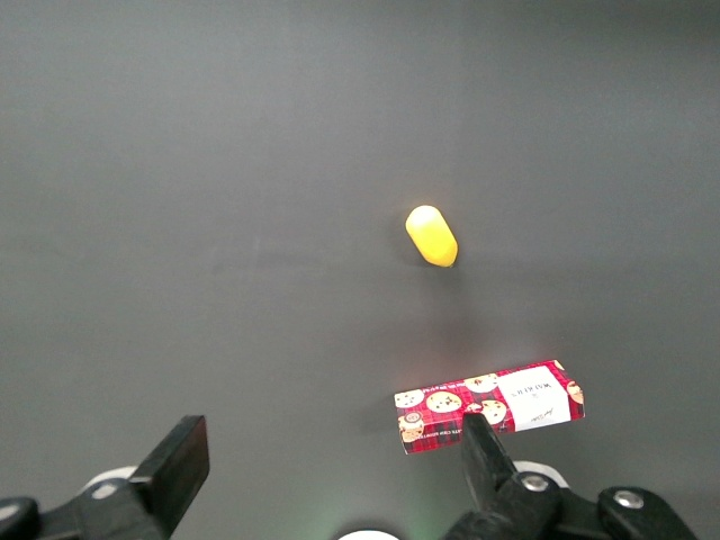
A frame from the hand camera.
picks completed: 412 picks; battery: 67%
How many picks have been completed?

412 picks

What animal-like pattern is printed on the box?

bear faces on plaid

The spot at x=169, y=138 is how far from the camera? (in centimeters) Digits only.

55.4

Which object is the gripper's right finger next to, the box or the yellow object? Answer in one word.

box

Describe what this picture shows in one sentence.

A small yellow object and a red plaid box with bear faces lie on a plain grey surface, with two black gripper fingers at the bottom edge.

